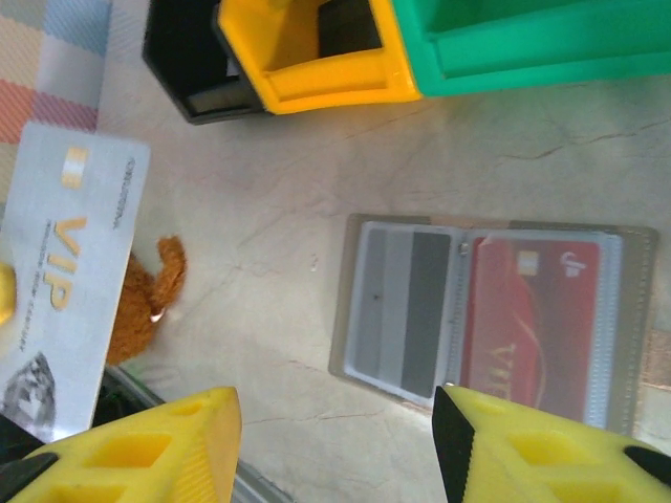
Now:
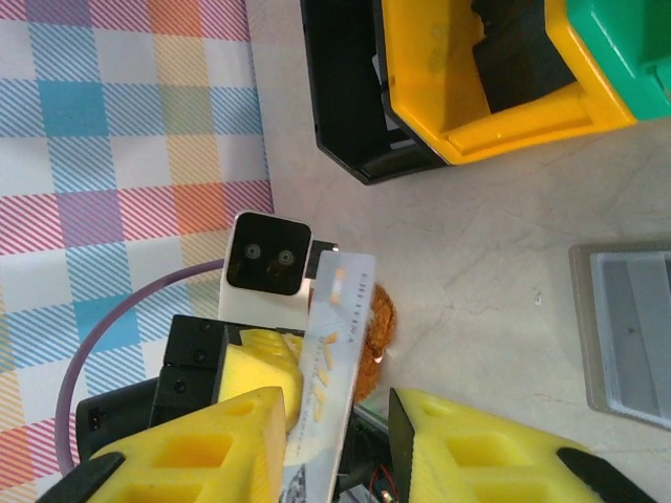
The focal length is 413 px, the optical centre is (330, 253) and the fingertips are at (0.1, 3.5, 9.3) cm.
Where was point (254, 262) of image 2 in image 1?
out of view
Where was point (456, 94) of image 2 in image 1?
[291, 41]
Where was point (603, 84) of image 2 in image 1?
[398, 41]
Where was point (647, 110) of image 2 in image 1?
[427, 83]
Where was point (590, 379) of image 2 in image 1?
[335, 345]
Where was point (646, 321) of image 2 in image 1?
[388, 289]
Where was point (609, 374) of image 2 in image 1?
[351, 340]
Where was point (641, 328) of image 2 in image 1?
[383, 296]
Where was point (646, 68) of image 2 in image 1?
[430, 36]
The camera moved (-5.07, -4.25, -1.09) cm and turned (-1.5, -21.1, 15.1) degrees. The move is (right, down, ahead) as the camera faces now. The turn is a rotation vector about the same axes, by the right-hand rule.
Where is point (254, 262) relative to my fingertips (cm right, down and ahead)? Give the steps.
Match in image 1: out of view, so can't triangulate
Depth by eye ≈ 21.6 cm
Right of the camera = (x - centre x) * depth / focal length = (254 - 330) * 21.6 / 413 = -4.0 cm
Down from the camera = (y - centre y) * depth / focal length = (262 - 253) * 21.6 / 413 = 0.5 cm
Offset = (right, down, depth) - fingertips = (-4.0, 0.5, 21.6) - (0.1, 3.5, 9.3) = (-4.1, -3.0, 12.3) cm
Would the fingertips close on that exact spot? no
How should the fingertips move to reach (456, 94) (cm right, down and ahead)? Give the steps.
Match in image 1: (291, 41)
Lens distortion: small
With the camera's turn undone = (291, 41) rotated by (1.5, 21.1, -15.1) degrees = (387, 23)
Parallax in y = 23 - 94 = -71 px
Pixels from centre = 23 - 253 = -230 px
Depth = (focal length * move down - pixels from centre * move ahead) / parallax = (413 * (-4.25) - (-230) * (-1.09)) / (-71) = (-1755.25 - 250.7) / (-71) = -2005.95 / (-71) = 28.3 cm
Right of the camera = (x - centre x) * depth / focal length = (456 - 330) * 28.3 / 413 = 8.6 cm
Down from the camera = (y - centre y) * depth / focal length = (94 - 253) * 28.3 / 413 = -10.9 cm
Offset = (right, down, depth) - fingertips = (8.6, -10.9, 28.3) - (0.1, 3.5, 9.3) = (8.5, -14.4, 19.0) cm
Would the fingertips close on that exact spot? no
